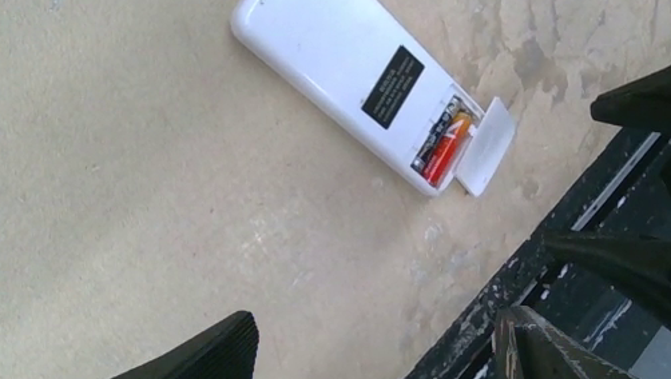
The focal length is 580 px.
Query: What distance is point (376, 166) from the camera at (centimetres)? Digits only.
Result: 29.0
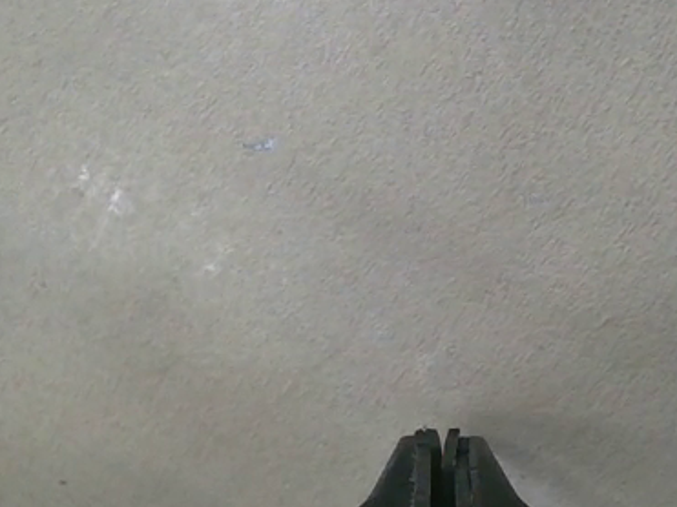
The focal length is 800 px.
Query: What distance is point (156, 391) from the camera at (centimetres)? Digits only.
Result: 18.1
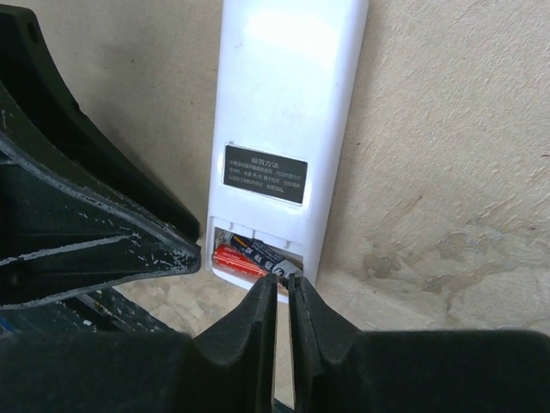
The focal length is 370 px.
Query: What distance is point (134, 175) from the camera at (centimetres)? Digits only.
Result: 17.2
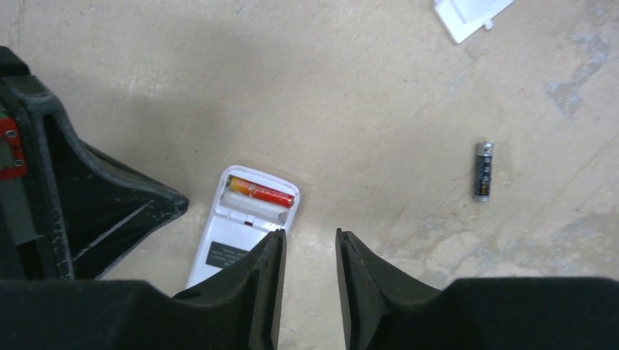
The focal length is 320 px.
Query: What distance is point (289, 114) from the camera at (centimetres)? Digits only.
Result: 21.4
